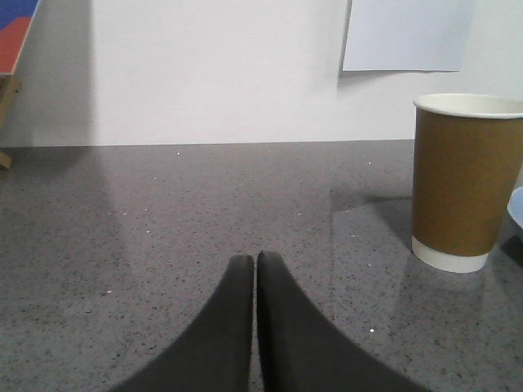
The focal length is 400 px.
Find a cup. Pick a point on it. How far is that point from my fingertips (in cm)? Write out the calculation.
Where the fingertips would meet: at (254, 279), depth: about 12.0 cm
Cup: at (469, 134), depth: about 27.6 cm
Ahead = object depth - fingertip depth = 27.6 - 12.0 = 15.6 cm
Right of the fingertips: about 14.5 cm
Down from the fingertips: about -6.0 cm
Total distance = sqrt(ahead^2 + right^2 + down^2) = sqrt(15.6^2 + 14.5^2 + (-6.0)^2) = 22.1 cm
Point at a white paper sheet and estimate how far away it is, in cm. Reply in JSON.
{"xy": [393, 34], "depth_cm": 61.0}
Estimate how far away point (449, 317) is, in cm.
26.1
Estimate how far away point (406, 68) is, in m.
0.64
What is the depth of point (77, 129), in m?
0.65
